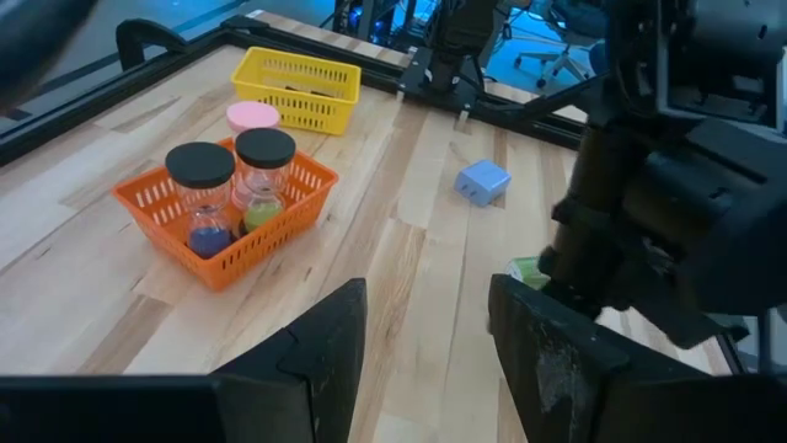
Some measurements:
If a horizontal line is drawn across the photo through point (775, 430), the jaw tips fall above it.
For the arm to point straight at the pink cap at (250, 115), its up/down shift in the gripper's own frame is 28 mm up.
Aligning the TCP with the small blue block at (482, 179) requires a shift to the right.
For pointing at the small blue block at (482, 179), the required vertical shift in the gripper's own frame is down.
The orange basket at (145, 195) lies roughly 311 mm from the fingertips.
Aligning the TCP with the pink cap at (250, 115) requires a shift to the left.
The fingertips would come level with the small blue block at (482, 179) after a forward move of 375 mm.
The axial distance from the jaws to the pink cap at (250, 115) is 255 mm.
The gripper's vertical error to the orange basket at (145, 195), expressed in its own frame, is 33 mm down.
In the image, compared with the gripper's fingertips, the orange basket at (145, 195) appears higher.
